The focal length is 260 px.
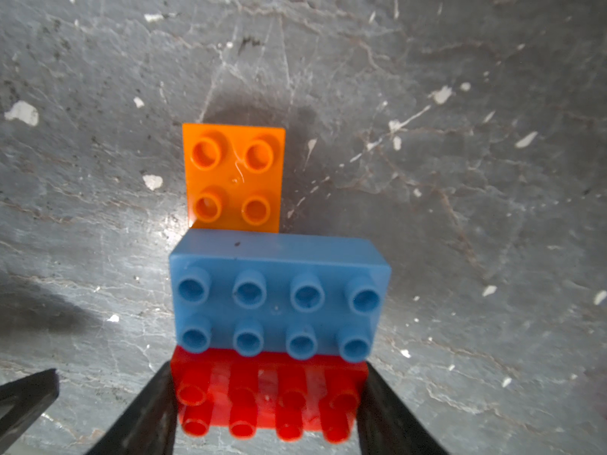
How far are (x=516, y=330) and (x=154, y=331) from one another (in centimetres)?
17.9

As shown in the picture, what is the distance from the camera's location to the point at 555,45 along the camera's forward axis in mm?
96

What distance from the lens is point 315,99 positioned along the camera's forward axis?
0.09 m

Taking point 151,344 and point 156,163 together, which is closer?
point 156,163

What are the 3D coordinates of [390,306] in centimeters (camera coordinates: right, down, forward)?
(4.0, 3.5, 12.8)

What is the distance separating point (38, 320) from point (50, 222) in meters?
0.06

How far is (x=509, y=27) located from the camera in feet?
0.30

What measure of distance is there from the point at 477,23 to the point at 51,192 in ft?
0.55

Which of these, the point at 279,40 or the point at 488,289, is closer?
the point at 279,40

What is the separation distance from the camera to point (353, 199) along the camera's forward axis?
10.8 centimetres

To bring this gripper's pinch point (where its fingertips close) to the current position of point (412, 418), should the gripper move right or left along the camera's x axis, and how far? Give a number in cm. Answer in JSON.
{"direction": "right", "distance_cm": 4.0}

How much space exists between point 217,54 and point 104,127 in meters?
0.05

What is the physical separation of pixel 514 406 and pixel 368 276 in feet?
0.49

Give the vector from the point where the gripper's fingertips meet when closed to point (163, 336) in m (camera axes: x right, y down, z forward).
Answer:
(-0.060, 0.001, 0.028)

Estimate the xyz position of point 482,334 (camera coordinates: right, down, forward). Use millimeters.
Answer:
(87, 49, 138)

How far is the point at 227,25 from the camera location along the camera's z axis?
82mm

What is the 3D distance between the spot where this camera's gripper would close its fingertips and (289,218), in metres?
0.06

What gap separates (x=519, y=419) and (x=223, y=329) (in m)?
0.18

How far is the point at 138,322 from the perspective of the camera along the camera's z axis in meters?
0.12

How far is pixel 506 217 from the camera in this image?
11.7 cm

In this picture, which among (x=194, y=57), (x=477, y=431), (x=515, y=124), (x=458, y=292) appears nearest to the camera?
(x=194, y=57)

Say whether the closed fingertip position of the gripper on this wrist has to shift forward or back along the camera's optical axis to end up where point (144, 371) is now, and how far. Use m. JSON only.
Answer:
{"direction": "forward", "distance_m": 0.035}

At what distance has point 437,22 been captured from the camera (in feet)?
0.29

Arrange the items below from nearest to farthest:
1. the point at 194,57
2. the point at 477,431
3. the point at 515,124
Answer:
the point at 194,57, the point at 515,124, the point at 477,431

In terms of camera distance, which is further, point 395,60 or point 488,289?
point 488,289

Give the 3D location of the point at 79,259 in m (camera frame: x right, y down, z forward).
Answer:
(-0.102, 0.014, 0.104)

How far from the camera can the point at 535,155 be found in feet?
0.36
